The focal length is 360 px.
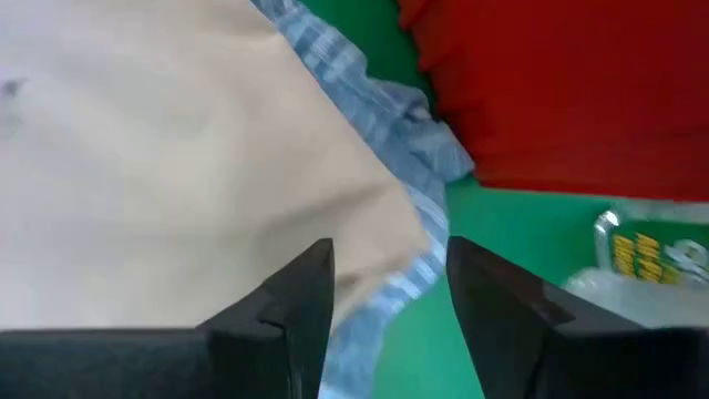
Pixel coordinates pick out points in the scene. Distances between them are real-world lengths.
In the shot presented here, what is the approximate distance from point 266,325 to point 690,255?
304mm

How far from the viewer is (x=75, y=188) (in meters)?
0.174

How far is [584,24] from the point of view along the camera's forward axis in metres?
0.135

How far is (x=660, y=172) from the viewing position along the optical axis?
13.7 cm

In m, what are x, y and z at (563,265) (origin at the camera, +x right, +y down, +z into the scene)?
(0.178, 0.055, 0.302)

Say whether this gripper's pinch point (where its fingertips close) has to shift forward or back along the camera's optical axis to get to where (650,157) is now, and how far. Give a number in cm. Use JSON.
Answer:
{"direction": "forward", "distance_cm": 2.8}

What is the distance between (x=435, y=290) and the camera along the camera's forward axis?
0.892 feet

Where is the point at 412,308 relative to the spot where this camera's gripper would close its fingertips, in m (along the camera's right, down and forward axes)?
(0.033, 0.062, 0.159)

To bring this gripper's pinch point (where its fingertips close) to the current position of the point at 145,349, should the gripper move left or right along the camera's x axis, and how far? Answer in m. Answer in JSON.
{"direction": "left", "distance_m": 0.031}

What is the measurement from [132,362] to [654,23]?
6.28 inches

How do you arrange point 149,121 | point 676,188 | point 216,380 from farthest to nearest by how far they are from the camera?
point 149,121 > point 676,188 > point 216,380

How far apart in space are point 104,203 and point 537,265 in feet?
1.002

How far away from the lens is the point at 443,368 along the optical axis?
0.278 meters

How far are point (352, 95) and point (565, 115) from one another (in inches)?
4.51

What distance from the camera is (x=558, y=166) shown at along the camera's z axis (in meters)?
0.186

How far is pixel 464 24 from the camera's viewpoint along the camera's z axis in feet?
0.646

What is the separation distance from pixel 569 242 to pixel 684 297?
0.272 ft

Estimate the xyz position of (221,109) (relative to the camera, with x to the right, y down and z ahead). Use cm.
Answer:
(-7.1, -4.9, 19.0)

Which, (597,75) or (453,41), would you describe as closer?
(597,75)

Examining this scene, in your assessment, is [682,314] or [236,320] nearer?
[236,320]

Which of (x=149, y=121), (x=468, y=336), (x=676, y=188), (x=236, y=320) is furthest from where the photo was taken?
(x=149, y=121)

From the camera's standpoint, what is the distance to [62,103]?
0.565 feet

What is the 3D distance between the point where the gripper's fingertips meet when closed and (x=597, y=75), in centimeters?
11.3

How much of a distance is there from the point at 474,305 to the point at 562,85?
122 millimetres

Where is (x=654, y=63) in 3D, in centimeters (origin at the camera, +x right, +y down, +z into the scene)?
(10.1, -4.6, 11.9)

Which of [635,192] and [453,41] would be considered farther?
[453,41]

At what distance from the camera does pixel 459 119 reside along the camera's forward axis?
247 millimetres
